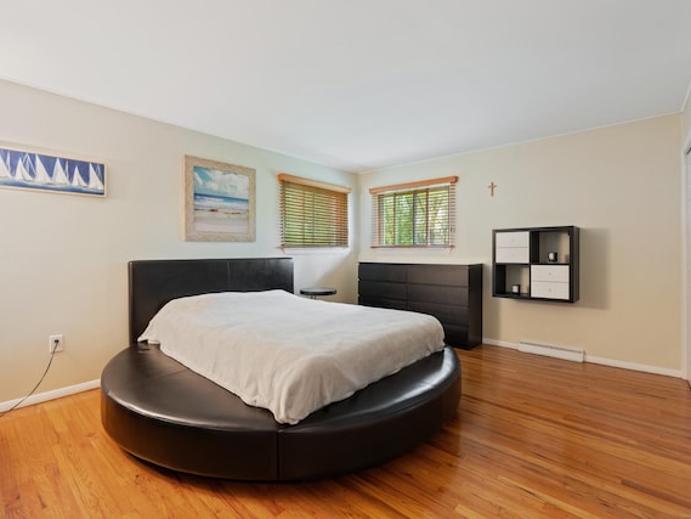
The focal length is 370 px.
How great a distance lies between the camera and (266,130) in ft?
11.9

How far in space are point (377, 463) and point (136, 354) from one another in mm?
1964

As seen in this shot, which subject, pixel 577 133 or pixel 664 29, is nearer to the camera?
pixel 664 29

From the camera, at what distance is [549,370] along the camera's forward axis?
3505mm

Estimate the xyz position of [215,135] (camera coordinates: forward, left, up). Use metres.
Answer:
(3.73, 1.34, 1.28)

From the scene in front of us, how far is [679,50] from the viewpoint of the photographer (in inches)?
89.8

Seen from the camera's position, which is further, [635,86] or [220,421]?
[635,86]

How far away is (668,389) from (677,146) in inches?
82.1

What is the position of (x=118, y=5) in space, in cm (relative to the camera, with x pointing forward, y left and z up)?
(177, 112, 125)

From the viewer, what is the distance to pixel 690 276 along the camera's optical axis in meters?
3.12

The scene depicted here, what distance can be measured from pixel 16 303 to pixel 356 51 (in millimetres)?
2910

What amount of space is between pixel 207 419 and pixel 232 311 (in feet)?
4.17

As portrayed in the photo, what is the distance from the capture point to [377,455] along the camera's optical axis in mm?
1825

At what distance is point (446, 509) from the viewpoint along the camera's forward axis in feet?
5.34

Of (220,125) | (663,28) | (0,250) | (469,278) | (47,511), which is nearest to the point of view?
(47,511)

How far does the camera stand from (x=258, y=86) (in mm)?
2691

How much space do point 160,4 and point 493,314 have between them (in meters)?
4.18

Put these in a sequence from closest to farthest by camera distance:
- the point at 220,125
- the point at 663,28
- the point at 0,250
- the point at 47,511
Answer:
the point at 47,511, the point at 663,28, the point at 0,250, the point at 220,125

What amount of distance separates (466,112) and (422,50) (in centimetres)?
115

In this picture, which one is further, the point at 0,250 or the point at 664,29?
the point at 0,250

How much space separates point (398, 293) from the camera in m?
4.66

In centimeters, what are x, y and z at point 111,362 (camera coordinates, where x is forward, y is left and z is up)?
(254, 166, -73)

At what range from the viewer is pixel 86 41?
2.08 metres
